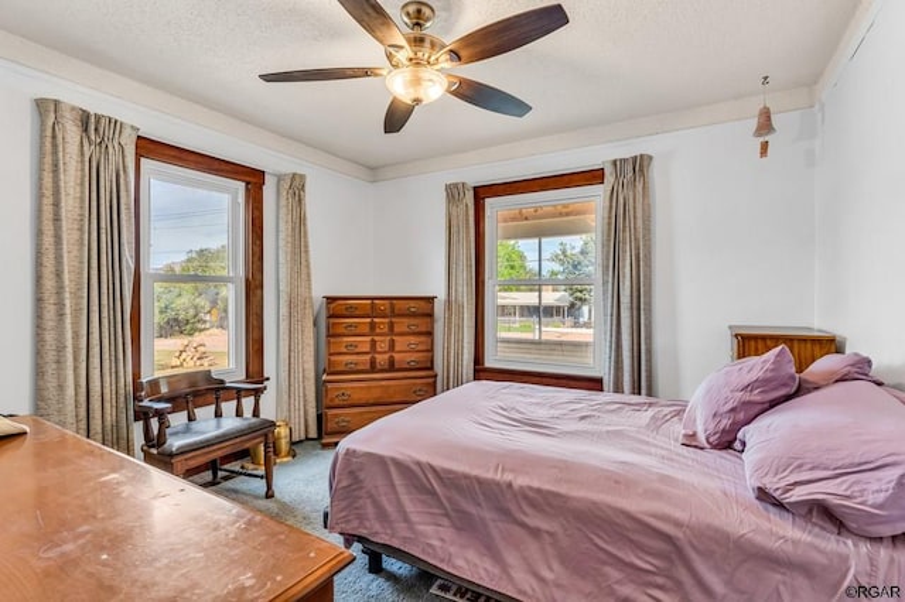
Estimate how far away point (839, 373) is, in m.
1.79
